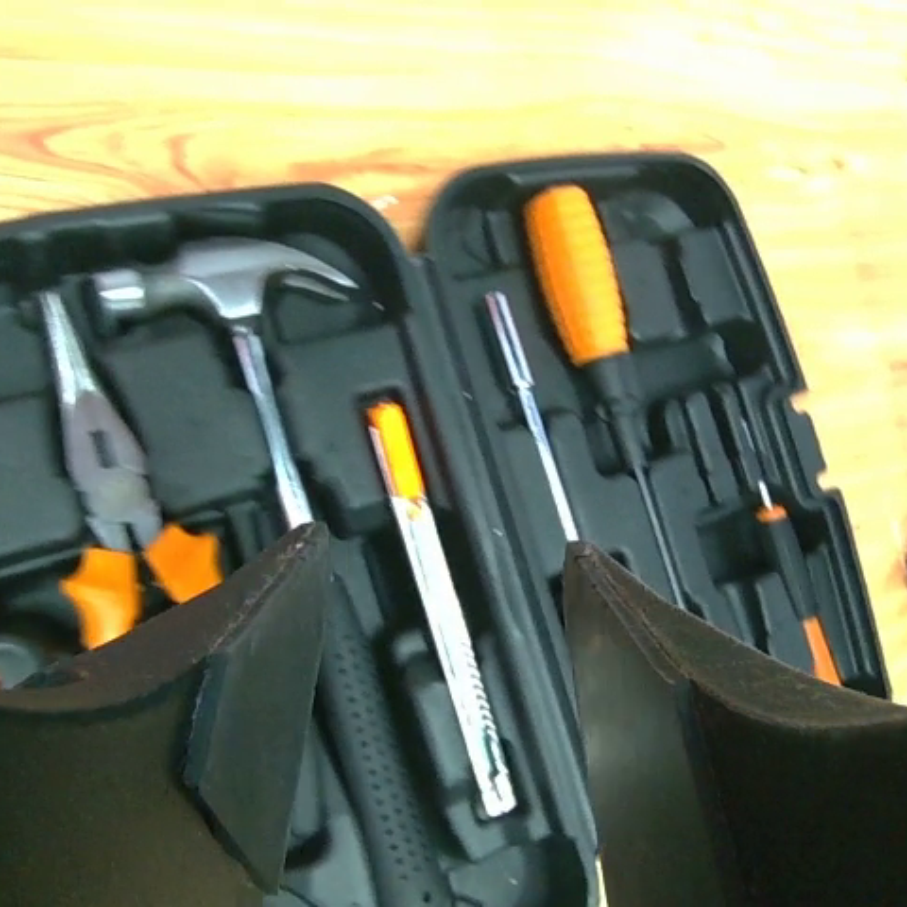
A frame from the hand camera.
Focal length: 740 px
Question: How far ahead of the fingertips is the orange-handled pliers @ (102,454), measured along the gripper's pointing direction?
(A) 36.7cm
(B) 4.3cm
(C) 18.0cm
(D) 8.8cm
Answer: (B) 4.3cm

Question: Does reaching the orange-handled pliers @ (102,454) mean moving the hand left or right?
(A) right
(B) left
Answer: (B) left

